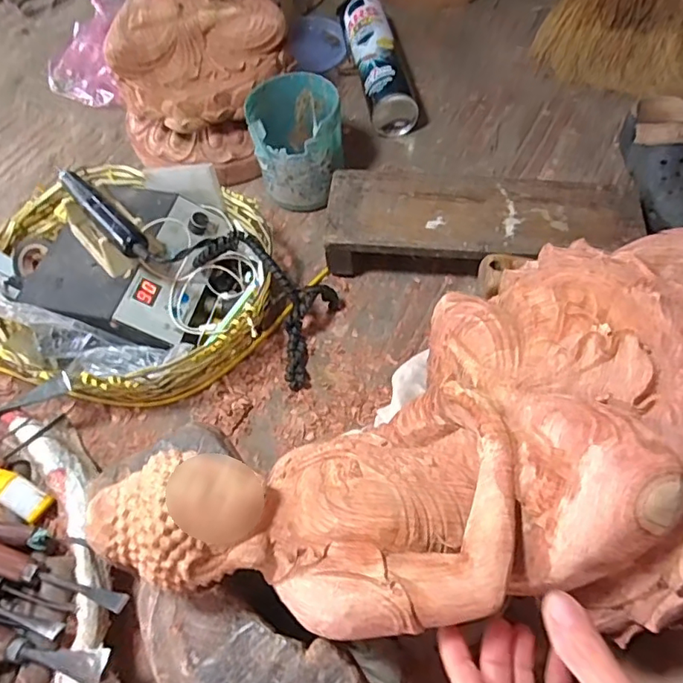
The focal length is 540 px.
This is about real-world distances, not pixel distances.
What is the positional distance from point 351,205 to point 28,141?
0.51 metres

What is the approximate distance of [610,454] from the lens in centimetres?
24.3

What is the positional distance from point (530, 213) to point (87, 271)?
0.46 m

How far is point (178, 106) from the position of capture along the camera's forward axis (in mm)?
624

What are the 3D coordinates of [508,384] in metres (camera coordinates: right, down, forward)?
(0.100, 0.026, 0.323)

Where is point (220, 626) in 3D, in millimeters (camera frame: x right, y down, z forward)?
(-69, 162, 309)

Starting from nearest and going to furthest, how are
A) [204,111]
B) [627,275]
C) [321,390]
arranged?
1. [627,275]
2. [321,390]
3. [204,111]

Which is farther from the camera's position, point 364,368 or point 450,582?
point 364,368

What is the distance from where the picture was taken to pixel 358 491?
303 millimetres

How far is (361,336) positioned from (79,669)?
1.234ft

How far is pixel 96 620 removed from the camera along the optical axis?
0.40 metres

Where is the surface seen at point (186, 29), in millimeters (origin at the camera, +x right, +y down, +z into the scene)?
(-176, -353, 612)

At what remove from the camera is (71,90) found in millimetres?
814

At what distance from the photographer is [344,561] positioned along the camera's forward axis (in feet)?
0.92

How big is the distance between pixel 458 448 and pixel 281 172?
415mm

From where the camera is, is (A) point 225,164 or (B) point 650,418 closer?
(B) point 650,418

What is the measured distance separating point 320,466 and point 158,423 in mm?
280

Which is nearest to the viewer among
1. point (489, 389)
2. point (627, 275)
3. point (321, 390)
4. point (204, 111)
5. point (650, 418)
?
point (650, 418)

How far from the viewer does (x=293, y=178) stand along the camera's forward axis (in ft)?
2.08

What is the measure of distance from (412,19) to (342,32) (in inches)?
4.22

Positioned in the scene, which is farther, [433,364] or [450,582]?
[433,364]

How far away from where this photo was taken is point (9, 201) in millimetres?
711

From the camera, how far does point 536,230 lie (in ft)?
1.86
